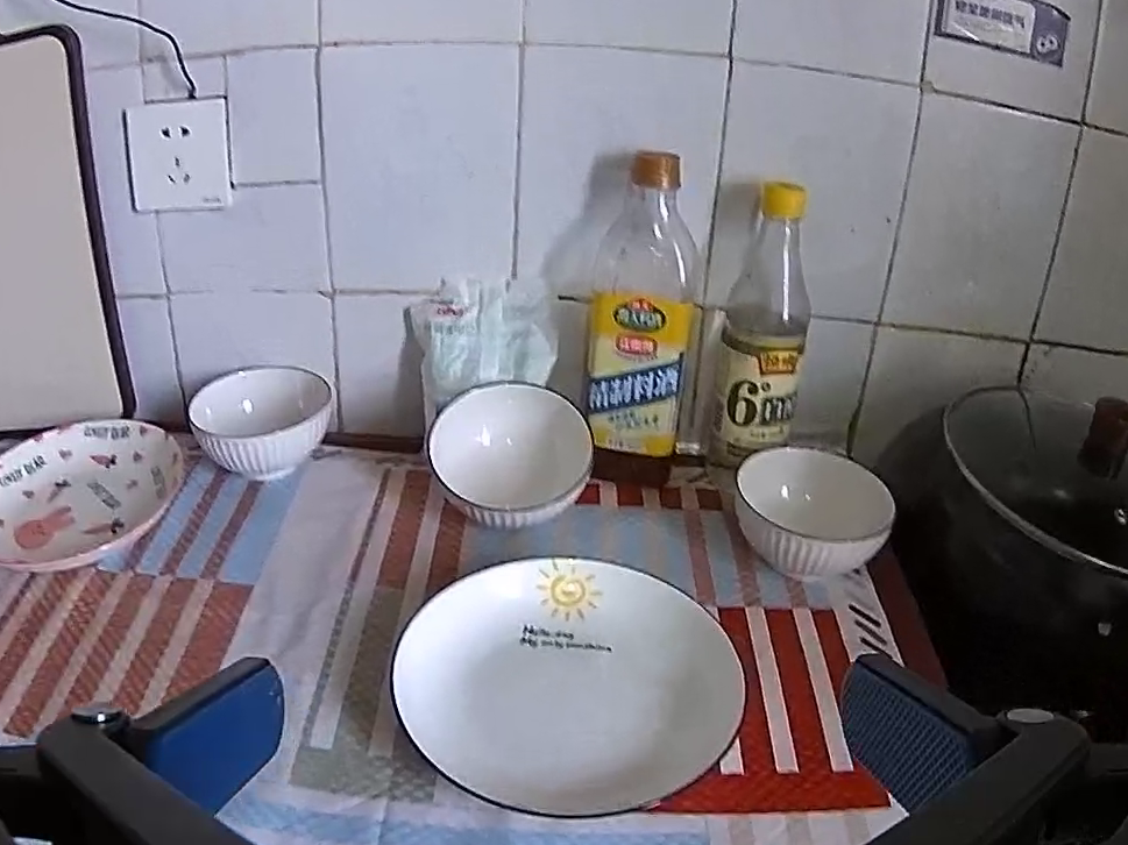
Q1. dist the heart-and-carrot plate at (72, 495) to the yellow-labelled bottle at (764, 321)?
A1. They're about 56.6 cm apart.

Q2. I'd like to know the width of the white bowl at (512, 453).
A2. Around 11.7 cm, I'd say.

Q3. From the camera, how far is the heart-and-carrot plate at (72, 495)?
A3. Looks like 63.5 cm.

